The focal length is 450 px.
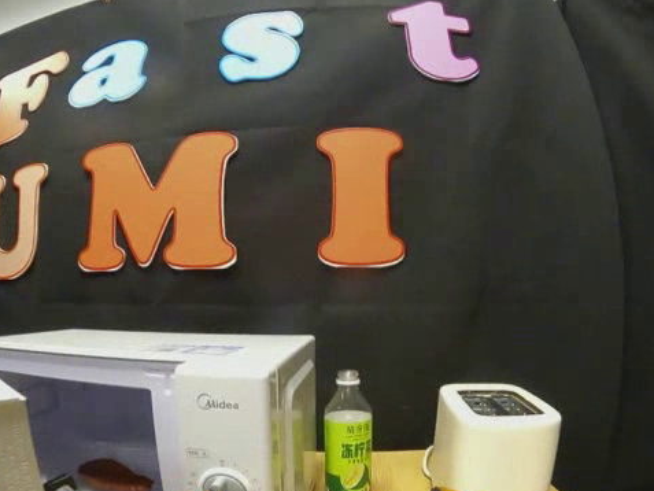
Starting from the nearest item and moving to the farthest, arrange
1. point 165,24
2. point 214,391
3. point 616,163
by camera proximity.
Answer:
point 214,391 → point 616,163 → point 165,24

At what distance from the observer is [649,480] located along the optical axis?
1.735 ft

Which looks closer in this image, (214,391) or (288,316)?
(214,391)

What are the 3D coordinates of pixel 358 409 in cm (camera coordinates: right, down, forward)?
(4.1, 23.2, 51.1)

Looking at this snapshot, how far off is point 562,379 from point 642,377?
0.551 ft

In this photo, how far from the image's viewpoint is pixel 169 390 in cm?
32.3

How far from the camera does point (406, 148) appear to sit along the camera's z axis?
822mm

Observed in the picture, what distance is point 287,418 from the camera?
14.53 inches

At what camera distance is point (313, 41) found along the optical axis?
87.8 centimetres

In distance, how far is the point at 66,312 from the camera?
32.07 inches

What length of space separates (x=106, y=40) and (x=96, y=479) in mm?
1120

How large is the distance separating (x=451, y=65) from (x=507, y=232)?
430mm

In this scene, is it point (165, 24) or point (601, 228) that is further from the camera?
point (165, 24)

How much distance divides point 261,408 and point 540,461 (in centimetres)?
30.8

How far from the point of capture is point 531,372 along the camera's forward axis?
0.730m

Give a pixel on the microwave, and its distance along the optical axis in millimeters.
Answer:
[165,443], 314 millimeters

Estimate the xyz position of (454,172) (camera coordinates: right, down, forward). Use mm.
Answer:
(244, -165, 808)

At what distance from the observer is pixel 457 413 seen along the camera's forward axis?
0.435 metres
